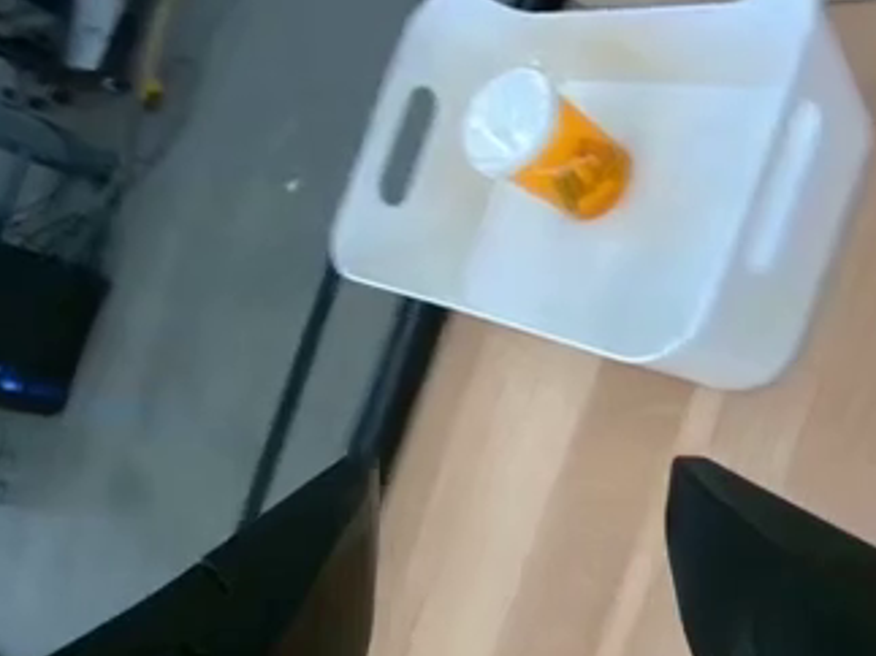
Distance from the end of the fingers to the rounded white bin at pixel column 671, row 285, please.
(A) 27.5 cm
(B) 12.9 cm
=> A
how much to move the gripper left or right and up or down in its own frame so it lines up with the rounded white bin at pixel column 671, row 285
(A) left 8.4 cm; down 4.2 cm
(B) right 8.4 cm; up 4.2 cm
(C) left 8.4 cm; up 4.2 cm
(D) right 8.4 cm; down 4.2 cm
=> D
